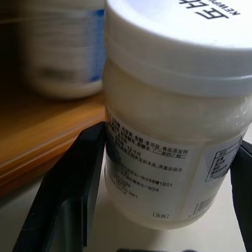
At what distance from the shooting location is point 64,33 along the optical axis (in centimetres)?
14.2

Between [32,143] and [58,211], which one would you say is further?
[32,143]

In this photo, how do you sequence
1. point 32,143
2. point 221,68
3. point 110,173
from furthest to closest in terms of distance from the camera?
point 32,143, point 110,173, point 221,68

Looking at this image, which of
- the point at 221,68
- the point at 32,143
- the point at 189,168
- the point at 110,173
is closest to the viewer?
the point at 221,68

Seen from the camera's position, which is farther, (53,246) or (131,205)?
(131,205)

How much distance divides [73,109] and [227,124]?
0.11m

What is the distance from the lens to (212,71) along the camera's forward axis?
0.06 m

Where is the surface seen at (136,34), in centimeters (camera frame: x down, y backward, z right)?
(-2.1, -6.3, 0.2)

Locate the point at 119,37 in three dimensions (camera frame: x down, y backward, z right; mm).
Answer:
(-22, -68, -2)

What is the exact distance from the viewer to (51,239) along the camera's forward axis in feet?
0.21

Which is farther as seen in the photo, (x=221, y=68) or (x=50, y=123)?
(x=50, y=123)

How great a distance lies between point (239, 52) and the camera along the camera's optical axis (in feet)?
0.19

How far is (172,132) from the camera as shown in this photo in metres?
0.07

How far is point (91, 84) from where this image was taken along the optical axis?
17.0 cm

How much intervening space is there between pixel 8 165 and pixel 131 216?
6.4cm

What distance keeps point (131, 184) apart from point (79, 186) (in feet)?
0.08

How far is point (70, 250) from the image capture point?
82mm

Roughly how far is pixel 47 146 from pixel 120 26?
0.09 metres

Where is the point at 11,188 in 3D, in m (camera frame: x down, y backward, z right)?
(0.030, -0.137, -0.055)

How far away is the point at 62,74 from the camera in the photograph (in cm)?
15.9

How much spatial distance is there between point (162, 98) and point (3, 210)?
10.7 centimetres

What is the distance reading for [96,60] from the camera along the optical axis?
160mm
